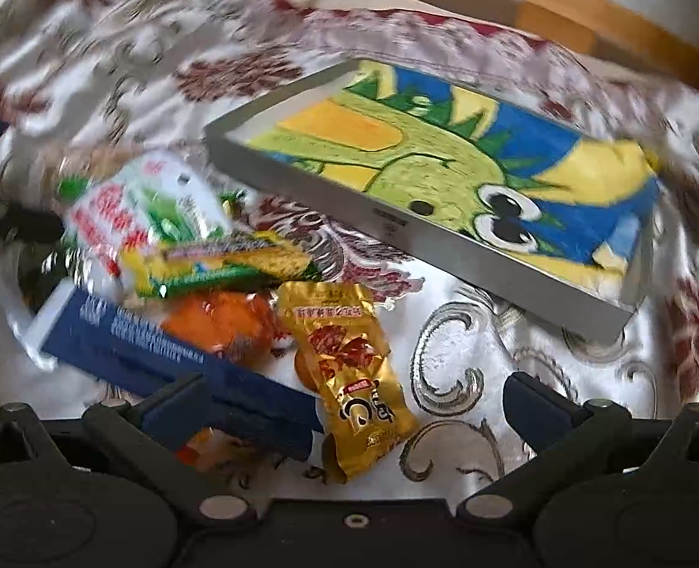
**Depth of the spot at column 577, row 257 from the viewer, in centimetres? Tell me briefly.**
It's roughly 31.3 centimeters from the lens.

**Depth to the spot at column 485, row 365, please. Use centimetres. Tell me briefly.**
25.9 centimeters.

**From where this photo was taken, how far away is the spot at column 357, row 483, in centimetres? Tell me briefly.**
The spot at column 357, row 483 sits about 21.4 centimeters away.

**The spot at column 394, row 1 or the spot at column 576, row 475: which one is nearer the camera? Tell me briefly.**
That would be the spot at column 576, row 475.

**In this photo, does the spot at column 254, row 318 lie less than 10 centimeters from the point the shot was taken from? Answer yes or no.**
no

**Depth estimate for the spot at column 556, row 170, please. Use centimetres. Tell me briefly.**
It's roughly 40.9 centimeters from the lens.

